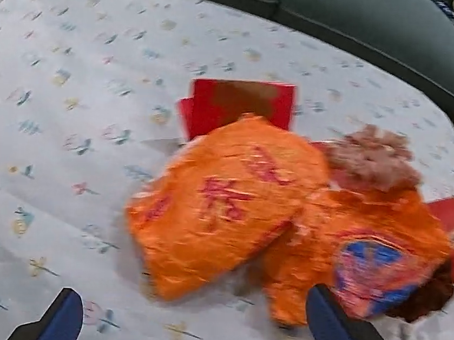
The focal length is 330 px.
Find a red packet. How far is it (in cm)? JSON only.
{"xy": [216, 104], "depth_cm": 23.9}
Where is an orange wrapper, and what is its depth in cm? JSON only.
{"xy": [234, 189], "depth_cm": 19.9}
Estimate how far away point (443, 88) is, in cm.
67.8
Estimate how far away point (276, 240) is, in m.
0.217
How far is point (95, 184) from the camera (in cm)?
22.9
